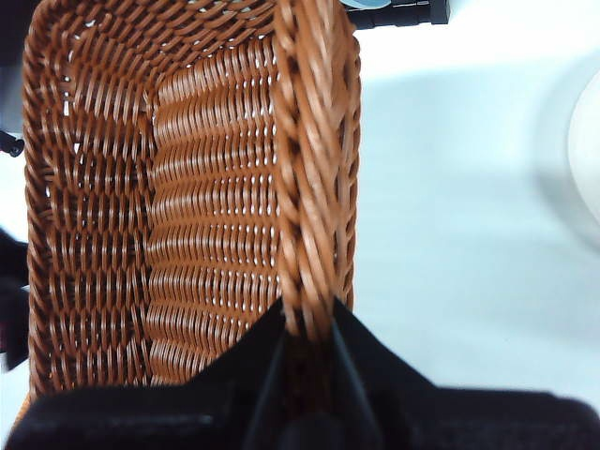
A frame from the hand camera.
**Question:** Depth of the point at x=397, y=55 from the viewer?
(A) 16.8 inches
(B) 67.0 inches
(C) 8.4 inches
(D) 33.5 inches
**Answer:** A

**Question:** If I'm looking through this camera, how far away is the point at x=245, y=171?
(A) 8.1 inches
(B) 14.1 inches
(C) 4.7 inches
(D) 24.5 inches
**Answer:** A

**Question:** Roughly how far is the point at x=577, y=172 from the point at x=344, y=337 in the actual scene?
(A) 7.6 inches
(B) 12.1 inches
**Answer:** B

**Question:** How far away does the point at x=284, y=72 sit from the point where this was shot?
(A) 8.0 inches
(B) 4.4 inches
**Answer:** B

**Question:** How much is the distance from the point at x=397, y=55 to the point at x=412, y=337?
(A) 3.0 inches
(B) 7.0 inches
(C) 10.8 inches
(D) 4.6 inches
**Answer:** C

